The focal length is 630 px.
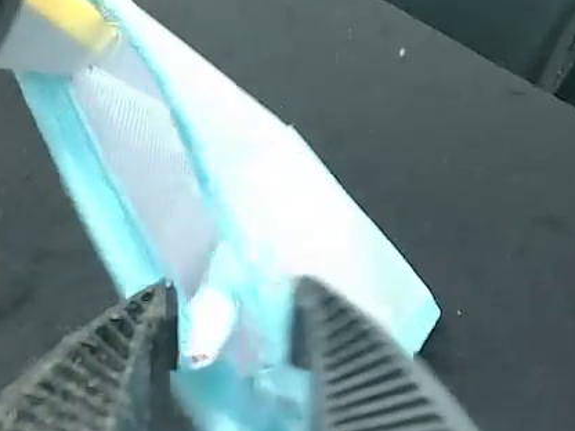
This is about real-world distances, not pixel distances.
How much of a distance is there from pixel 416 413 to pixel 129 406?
1.72 inches

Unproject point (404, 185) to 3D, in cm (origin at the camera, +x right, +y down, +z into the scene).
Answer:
(6.5, -1.7, 35.7)

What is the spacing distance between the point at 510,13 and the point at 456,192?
0.410m

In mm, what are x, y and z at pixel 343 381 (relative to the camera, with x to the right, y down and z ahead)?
(9, 26, 101)

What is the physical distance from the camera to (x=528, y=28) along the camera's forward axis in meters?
0.695

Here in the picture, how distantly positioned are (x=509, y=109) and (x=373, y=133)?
102 mm

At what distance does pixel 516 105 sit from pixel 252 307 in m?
0.337

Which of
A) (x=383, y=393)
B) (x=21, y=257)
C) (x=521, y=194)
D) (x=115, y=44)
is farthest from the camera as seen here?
(x=521, y=194)

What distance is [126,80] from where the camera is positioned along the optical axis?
0.157 m

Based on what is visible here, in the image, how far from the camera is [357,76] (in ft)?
1.362

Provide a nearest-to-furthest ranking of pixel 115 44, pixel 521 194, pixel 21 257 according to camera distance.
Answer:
pixel 115 44
pixel 21 257
pixel 521 194

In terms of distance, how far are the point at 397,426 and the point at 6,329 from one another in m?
0.211

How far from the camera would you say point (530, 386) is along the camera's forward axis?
0.952 ft

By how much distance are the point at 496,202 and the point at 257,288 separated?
0.254 m

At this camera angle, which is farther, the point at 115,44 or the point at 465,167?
the point at 465,167

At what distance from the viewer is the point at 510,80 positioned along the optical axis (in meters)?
0.442

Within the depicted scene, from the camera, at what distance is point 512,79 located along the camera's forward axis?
1.456 feet

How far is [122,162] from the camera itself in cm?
15.7

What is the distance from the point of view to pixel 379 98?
40.4 cm

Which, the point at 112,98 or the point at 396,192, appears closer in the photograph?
the point at 112,98

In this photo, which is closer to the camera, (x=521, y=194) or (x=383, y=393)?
(x=383, y=393)

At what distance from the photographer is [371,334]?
4.43 inches

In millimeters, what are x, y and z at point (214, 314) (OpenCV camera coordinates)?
(-16, 22, 139)
